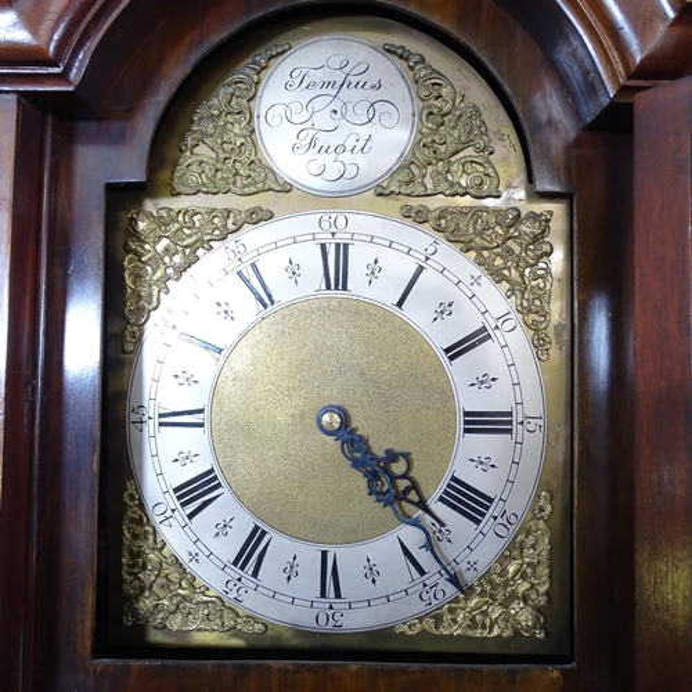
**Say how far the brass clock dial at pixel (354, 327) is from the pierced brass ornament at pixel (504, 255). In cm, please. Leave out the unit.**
10.3

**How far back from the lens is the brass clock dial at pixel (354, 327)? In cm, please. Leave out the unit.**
74.0

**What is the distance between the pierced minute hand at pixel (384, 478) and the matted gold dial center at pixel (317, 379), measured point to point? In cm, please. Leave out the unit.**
7.2

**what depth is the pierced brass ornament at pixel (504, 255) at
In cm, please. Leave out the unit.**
74.5

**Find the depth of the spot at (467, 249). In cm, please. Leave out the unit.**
74.5

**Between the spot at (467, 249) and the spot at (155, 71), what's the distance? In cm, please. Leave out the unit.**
22.1

